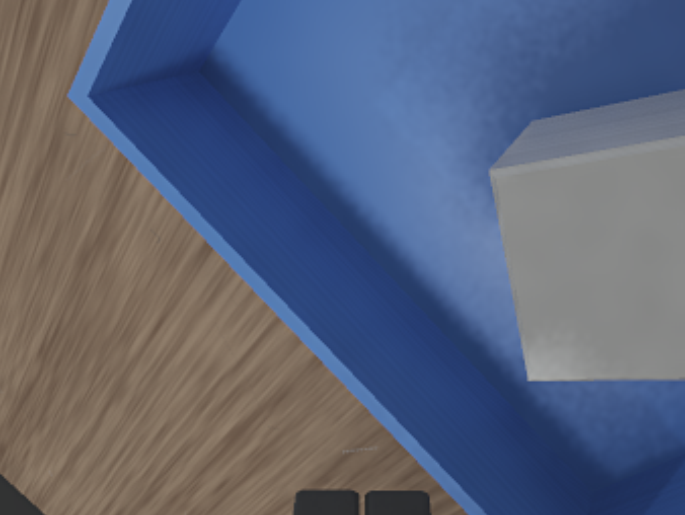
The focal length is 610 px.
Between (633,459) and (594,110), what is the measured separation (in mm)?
100

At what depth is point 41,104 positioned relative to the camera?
0.720 feet

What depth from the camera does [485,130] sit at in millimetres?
154

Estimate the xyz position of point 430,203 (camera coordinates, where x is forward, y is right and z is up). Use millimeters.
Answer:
(167, 24, 14)

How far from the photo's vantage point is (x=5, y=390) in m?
0.307

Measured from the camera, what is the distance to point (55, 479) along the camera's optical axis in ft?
1.057

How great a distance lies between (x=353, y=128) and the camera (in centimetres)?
16.9

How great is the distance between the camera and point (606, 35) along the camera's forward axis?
135mm

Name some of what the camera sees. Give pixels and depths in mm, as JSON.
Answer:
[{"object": "block", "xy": [606, 242], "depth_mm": 105}]

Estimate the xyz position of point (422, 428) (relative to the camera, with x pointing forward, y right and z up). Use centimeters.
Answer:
(15.0, 2.0, -4.3)

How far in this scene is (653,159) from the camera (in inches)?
3.82

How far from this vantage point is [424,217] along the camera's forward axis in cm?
17.0
